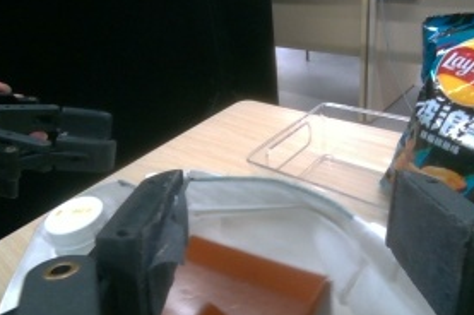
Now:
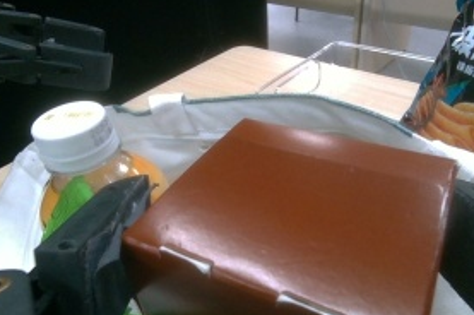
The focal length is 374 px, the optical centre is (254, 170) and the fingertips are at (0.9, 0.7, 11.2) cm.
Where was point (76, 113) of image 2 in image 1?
[79, 209]
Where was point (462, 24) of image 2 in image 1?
[424, 97]
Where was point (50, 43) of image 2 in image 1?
[63, 137]
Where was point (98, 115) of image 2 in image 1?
[96, 210]
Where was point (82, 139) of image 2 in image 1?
[83, 233]
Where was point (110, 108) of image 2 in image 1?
[115, 182]
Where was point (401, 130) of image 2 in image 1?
[345, 213]
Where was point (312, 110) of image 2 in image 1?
[278, 190]
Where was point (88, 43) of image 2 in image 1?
[98, 126]
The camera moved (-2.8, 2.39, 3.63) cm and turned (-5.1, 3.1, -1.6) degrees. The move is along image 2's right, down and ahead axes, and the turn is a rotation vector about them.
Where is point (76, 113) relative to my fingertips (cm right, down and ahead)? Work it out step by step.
Same point in image 1: (79, 209)
Lens distortion: small
Without the rotation = (79, 209) rotated by (5.1, -3.1, 1.6) degrees = (54, 171)
Disparity in y = 171 - 113 = 58 px
Pixels from centre = 171 - 170 = 1 px
Depth = (focal length * move down - pixels from centre * move ahead) / disparity = (374 * 2.39 - 1 * 3.63) / 58 = (893.86 - 3.63) / 58 = 890.23 / 58 = 15.3 cm
Right of the camera = (x - centre x) * depth / focal length = (76 - 254) * 15.3 / 374 = -7.3 cm
Down from the camera = (y - centre y) * depth / focal length = (113 - 170) * 15.3 / 374 = -2.3 cm
Offset = (right, down, depth) - fingertips = (-7.3, -2.3, 15.3) - (0.9, 0.7, 11.2) = (-8.2, -3.0, 4.1) cm
If I closed now, would that point be between the fingertips? no
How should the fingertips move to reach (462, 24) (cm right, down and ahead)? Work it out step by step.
Same point in image 1: (424, 97)
Lens distortion: small
Without the rotation = (424, 97) rotated by (5.1, -3.1, 1.6) degrees = (406, 68)
Disparity in x = 406 - 462 = -56 px
Pixels from centre = 406 - 254 = 152 px
Depth = (focal length * move right - pixels from centre * move ahead) / disparity = (374 * (-2.8) - 152 * 3.63) / (-56) = (-1047.2 - 551.76) / (-56) = -1598.96 / (-56) = 28.6 cm
Right of the camera ≈ 16.1 cm
Down from the camera ≈ -11.2 cm
Offset = (right, down, depth) - fingertips = (16.1, -11.2, 28.6) - (0.9, 0.7, 11.2) = (15.2, -11.9, 17.4) cm
If I closed now, would that point be between the fingertips? no
